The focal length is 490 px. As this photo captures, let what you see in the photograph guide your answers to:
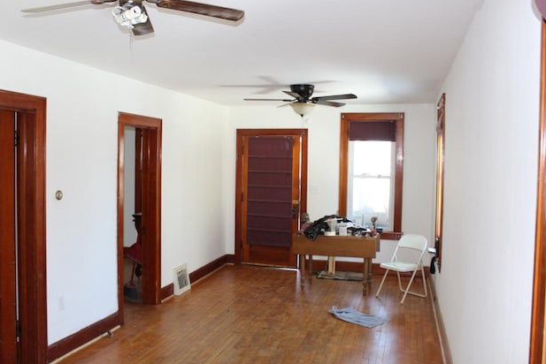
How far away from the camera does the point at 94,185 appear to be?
177 inches

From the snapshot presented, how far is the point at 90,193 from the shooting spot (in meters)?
4.44

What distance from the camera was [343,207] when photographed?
7193 mm

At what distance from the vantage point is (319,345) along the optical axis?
4.41 meters

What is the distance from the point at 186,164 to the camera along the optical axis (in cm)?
625

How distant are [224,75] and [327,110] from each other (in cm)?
273

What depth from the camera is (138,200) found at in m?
7.93

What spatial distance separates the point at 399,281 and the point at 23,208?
4.38m

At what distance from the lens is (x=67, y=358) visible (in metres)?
4.07

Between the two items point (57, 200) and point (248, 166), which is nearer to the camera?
point (57, 200)

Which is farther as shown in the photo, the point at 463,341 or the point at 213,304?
the point at 213,304

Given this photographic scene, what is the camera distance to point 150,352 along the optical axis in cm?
421

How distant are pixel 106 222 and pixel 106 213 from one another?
9 cm

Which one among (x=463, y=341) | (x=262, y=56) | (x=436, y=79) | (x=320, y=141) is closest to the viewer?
(x=463, y=341)

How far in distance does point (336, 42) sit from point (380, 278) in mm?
4285

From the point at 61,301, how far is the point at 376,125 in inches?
190

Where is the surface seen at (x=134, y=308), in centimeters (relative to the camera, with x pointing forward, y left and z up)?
(542, 156, -142)

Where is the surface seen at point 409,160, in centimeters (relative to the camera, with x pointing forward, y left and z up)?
(696, -195, 31)

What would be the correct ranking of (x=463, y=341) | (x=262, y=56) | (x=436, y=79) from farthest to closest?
(x=436, y=79) > (x=262, y=56) > (x=463, y=341)

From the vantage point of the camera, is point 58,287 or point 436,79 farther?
point 436,79

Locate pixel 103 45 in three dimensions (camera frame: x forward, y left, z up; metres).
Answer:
(3.64, 1.27, 1.03)

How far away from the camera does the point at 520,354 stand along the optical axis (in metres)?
1.53

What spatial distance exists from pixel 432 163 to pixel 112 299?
4568 millimetres
